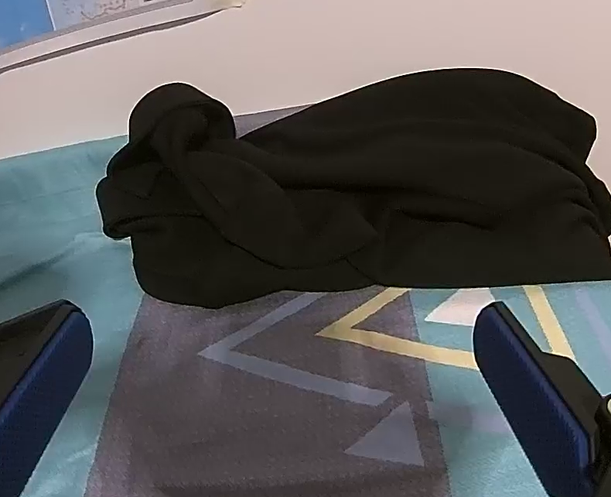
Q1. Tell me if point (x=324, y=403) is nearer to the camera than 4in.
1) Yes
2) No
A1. 2

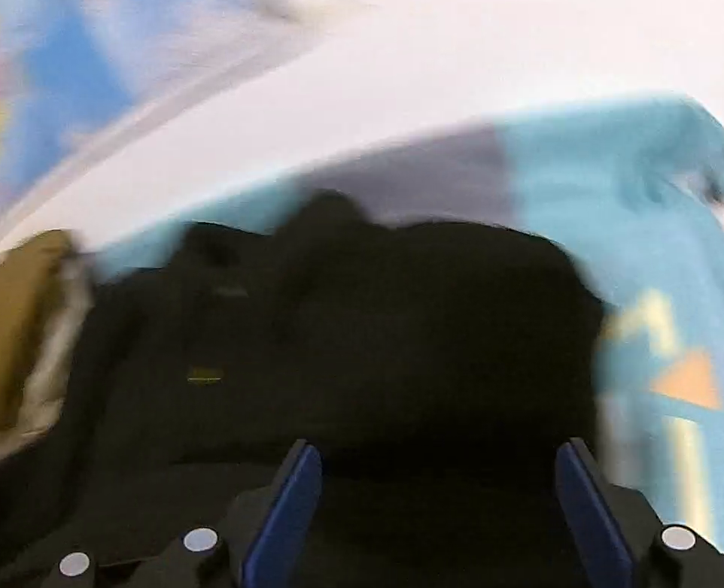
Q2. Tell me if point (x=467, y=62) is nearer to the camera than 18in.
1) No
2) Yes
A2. 2

